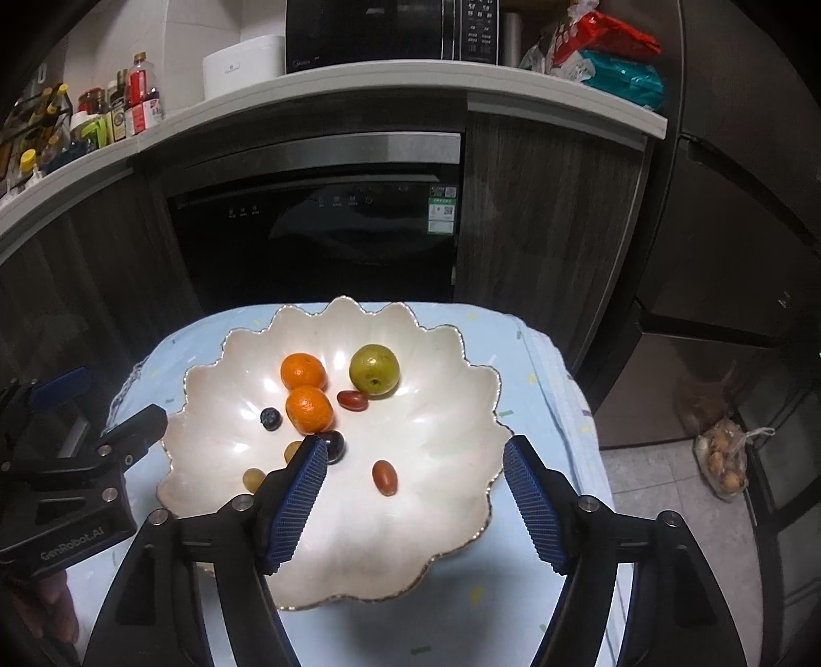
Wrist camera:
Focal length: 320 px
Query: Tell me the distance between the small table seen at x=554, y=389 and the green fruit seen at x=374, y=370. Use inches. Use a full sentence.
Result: The direct distance between the small table seen at x=554, y=389 and the green fruit seen at x=374, y=370 works out to 7.5 inches.
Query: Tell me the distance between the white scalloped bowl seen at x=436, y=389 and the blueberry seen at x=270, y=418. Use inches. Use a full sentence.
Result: The direct distance between the white scalloped bowl seen at x=436, y=389 and the blueberry seen at x=270, y=418 works out to 6.3 inches.
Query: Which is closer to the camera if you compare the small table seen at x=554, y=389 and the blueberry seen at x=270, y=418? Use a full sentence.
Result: For the small table seen at x=554, y=389 versus the blueberry seen at x=270, y=418, closer to the camera is the blueberry.
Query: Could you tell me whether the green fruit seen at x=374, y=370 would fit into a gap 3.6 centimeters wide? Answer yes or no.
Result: No.
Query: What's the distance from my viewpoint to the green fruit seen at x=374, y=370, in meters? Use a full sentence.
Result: Along the camera's viewing axis, the green fruit seen at x=374, y=370 is 0.283 meters out.
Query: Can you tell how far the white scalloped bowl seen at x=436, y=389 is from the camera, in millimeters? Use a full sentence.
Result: The z-distance from the camera to the white scalloped bowl seen at x=436, y=389 is 291 millimeters.
